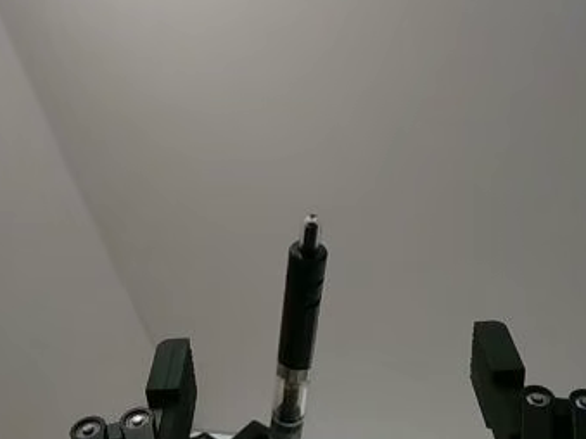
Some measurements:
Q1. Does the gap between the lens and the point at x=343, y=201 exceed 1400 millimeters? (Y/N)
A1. N

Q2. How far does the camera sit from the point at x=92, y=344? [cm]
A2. 88.5 centimeters

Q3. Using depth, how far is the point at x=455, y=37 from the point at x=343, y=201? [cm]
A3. 21.4 centimeters

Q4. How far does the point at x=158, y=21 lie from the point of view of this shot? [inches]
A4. 28.7 inches

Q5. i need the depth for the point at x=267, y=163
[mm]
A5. 727 millimeters

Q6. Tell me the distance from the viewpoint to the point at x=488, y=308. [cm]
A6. 62.9 centimeters

